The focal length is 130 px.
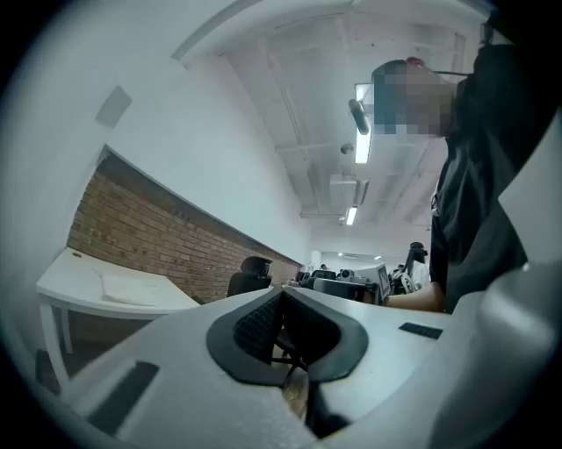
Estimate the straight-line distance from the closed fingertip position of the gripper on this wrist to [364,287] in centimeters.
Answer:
17.9

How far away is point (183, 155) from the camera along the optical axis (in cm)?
85.9

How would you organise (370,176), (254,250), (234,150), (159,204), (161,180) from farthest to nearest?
1. (370,176)
2. (254,250)
3. (234,150)
4. (159,204)
5. (161,180)

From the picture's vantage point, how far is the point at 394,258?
3666mm

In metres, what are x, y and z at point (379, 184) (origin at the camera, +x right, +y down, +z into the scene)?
(2.262, -0.811, 2.489)

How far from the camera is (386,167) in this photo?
78.98 inches

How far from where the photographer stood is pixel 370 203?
10.362ft

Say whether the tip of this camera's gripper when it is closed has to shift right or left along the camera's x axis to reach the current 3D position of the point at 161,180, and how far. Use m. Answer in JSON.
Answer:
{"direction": "left", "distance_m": 0.843}

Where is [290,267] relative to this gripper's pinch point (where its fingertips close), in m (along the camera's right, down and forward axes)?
(0.326, 1.330, 3.613)

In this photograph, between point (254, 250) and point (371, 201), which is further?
point (371, 201)

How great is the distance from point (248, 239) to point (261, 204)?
561 millimetres

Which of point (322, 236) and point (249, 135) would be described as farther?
point (322, 236)

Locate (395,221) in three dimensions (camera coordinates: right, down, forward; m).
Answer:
(3.753, 0.025, 3.442)

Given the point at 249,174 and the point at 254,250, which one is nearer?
the point at 249,174

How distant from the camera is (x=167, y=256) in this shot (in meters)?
0.906

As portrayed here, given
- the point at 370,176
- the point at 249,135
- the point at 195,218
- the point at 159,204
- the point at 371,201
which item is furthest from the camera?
the point at 371,201

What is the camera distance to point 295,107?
1.534 m

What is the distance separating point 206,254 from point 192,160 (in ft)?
3.099

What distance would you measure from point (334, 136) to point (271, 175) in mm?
1216

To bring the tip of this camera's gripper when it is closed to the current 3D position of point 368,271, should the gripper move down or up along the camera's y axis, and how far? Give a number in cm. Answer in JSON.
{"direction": "down", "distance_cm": 4.9}

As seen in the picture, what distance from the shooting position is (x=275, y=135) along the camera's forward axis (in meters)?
1.965

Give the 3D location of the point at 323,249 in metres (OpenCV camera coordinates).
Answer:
(1.575, 1.017, 4.457)

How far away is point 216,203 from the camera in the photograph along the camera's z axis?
1.218m

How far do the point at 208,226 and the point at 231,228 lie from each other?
34.2 centimetres

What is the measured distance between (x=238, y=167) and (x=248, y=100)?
39.92 inches

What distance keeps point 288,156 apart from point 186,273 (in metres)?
2.391

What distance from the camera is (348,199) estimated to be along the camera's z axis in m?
2.541
